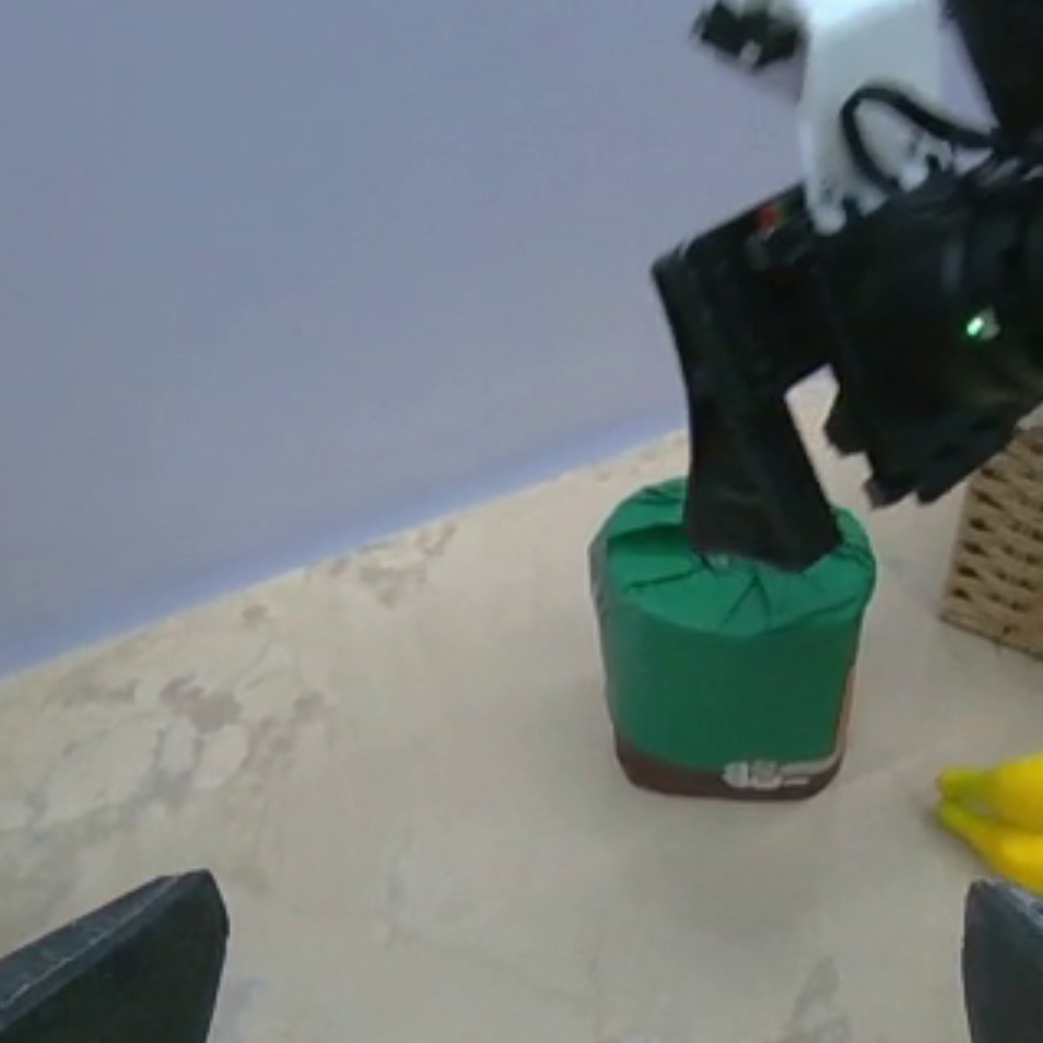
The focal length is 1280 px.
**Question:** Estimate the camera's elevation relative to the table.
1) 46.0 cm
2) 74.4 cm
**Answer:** 1

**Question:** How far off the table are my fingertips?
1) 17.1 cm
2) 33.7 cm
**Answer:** 2

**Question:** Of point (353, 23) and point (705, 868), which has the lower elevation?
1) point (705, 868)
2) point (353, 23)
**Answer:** 1

